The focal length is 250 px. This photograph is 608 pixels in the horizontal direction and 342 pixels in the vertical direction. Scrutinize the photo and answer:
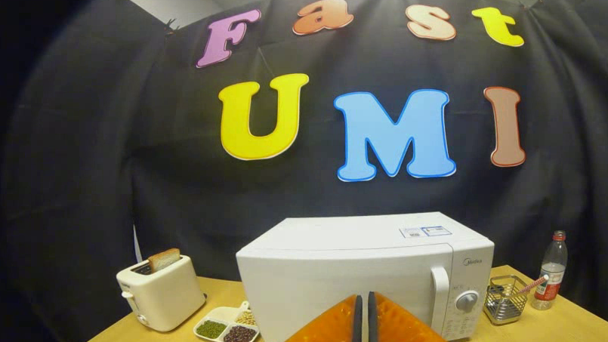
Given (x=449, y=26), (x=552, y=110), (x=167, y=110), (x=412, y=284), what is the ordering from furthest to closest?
(x=167, y=110) → (x=449, y=26) → (x=552, y=110) → (x=412, y=284)

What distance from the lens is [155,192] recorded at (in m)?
0.78

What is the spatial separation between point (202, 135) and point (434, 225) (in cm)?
74.2

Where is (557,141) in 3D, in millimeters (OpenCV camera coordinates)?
(795, -151, 477)

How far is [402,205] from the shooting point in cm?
63.9

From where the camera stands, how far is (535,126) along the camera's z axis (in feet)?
1.73

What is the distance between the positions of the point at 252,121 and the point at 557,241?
0.89 m

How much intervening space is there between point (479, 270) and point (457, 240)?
2.60 inches

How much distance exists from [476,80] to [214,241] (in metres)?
1.02

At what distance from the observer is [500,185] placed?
0.56 m

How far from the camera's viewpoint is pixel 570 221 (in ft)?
1.37

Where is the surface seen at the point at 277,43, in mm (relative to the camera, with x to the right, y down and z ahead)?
(-125, -526, 781)

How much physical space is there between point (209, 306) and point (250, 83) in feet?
2.52

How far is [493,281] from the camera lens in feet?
1.46

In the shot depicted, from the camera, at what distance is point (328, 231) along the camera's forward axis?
44.8 cm

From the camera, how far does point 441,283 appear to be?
0.26 meters

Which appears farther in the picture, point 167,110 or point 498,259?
point 167,110

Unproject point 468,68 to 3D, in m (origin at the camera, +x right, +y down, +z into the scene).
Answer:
(0.495, -0.408, 0.605)

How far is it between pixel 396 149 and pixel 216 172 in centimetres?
55.1

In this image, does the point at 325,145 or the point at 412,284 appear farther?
the point at 325,145

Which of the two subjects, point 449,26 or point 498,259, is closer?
point 498,259

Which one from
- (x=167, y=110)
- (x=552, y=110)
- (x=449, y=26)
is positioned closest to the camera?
(x=552, y=110)

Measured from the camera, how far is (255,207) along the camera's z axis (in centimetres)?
73.0
